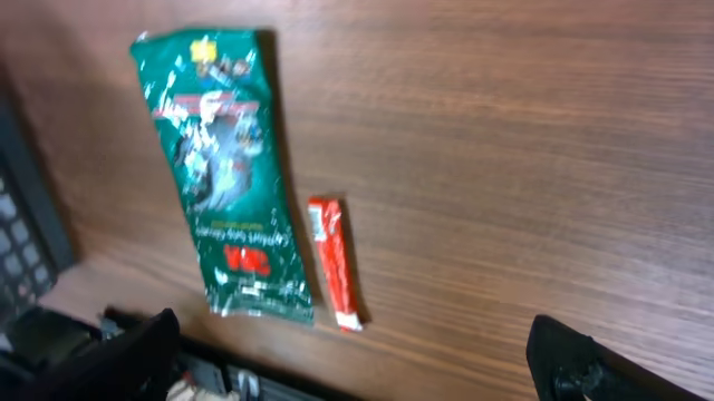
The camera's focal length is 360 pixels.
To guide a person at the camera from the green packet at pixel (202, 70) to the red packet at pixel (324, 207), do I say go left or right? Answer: right
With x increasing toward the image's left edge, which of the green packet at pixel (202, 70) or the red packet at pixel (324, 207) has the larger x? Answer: the green packet
